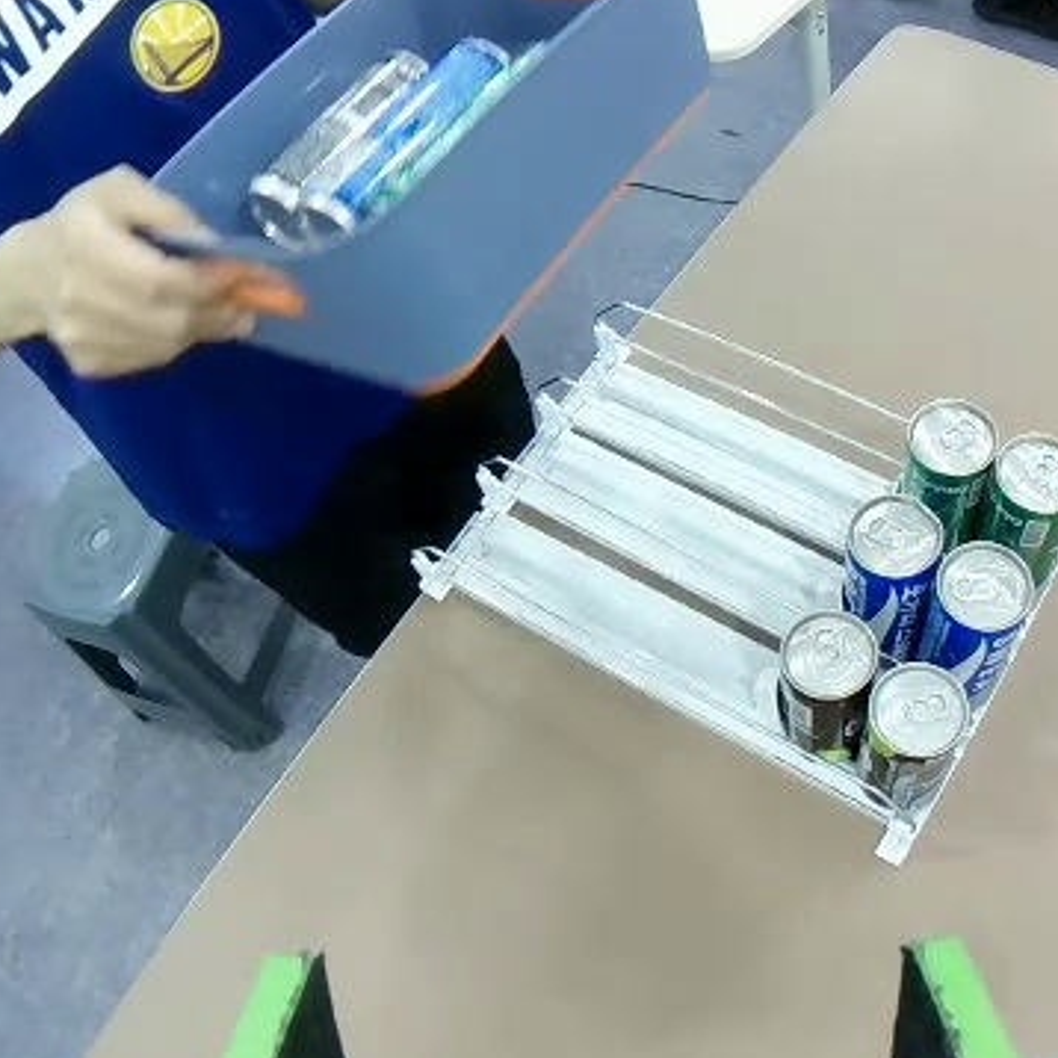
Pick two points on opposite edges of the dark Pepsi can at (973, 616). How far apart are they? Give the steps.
Physical size ~ 4.7 cm
Edges: (935, 599), (1016, 636)
Size in pixels = sqrt((1016 - 935)**2 + (636 - 599)**2) = 89 px
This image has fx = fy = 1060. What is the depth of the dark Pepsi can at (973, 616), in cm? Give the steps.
Depth = focal length * physical size / size in pixels = 1060 * 4.7 / 89 = 56.0 cm
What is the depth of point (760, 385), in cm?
77.4
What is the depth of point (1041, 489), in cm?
55.0
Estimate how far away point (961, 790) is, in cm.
63.3
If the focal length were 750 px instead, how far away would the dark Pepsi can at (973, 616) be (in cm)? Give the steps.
Depth = focal length * physical size / size in pixels = 750 * 4.7 / 89 = 39.6 cm
